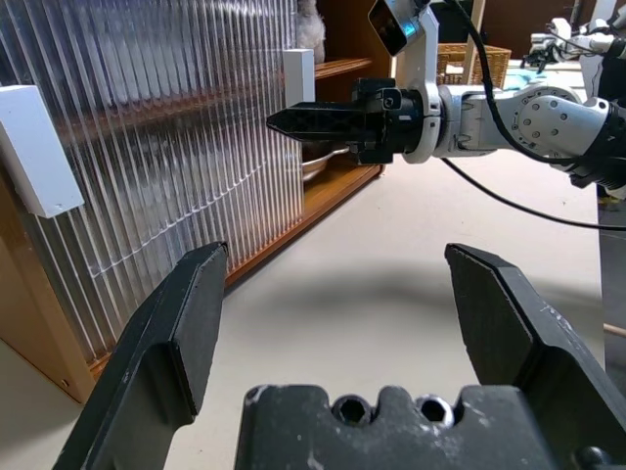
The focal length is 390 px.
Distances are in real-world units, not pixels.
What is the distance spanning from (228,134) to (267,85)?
0.061 meters

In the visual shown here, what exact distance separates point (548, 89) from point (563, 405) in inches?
11.75

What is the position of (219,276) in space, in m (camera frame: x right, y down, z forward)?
(-0.024, 0.010, 0.101)

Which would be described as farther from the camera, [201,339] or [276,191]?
[276,191]

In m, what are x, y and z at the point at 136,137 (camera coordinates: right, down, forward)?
(-0.110, -0.063, 0.240)

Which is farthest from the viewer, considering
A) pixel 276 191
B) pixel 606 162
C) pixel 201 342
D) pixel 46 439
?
pixel 276 191

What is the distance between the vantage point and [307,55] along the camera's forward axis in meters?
0.320

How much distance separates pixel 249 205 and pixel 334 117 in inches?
4.18

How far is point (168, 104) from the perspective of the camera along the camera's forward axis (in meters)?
0.254

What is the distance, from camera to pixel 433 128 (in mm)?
305

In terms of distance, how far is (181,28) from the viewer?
0.249 metres

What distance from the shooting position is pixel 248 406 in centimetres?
6.1

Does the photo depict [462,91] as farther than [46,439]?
Yes

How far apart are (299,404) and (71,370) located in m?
0.219

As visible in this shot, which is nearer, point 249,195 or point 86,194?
point 86,194

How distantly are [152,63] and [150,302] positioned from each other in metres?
0.213

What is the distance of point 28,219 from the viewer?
19.9 cm

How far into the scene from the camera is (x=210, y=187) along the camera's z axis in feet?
0.994

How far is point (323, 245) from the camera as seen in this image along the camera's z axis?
0.401m

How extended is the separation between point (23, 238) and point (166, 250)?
9.7 centimetres

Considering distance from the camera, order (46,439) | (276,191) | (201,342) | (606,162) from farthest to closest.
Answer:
(276,191) > (606,162) > (46,439) > (201,342)

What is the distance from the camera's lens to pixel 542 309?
74 mm

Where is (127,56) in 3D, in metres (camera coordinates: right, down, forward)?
(-0.108, -0.106, 0.224)
